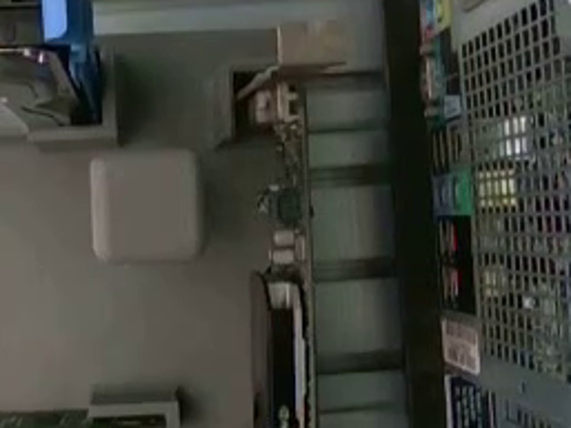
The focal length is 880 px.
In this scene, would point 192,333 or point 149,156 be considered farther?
point 192,333

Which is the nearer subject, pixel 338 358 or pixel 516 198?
pixel 516 198

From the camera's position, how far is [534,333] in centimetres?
28.3

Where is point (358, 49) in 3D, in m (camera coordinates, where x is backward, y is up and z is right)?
(-0.381, 0.069, 0.030)

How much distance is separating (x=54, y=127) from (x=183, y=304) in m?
0.092

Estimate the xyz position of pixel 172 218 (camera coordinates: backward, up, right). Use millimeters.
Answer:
(-223, -1, -29)

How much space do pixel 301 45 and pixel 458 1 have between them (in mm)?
101

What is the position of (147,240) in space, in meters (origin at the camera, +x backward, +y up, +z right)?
(-0.222, -0.007, -0.035)

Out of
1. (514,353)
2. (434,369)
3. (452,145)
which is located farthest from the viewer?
(434,369)

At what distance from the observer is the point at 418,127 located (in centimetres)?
36.5

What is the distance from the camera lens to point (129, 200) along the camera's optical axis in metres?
0.222

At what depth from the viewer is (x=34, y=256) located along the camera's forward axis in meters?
0.349

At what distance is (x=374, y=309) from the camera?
38.0 centimetres

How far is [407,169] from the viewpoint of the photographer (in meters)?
0.366

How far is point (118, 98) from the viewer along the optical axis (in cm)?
35.5

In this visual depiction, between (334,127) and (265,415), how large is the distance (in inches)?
5.25

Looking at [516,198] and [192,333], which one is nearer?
[516,198]

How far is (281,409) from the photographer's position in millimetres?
292

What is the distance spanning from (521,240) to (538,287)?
0.017 m

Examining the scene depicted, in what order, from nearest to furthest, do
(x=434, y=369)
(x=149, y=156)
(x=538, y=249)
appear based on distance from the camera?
(x=149, y=156)
(x=538, y=249)
(x=434, y=369)

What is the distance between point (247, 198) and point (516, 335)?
0.121 m

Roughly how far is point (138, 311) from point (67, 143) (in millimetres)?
77

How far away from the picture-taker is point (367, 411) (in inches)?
14.93
